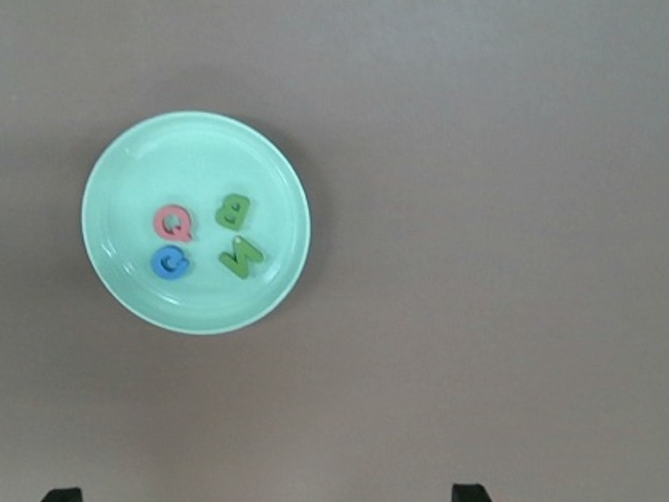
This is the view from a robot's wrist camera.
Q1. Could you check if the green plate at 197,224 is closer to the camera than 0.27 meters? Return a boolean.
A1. false

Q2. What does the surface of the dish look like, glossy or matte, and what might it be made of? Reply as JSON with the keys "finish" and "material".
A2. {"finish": "glossy", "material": "ceramic or plastic"}

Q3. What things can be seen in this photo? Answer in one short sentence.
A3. A mint green plate holding four small coloured letters sits on a brownish-grey surface, with two dark gripper tips at the bottom edge.

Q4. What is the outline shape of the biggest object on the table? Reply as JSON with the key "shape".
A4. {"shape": "round"}

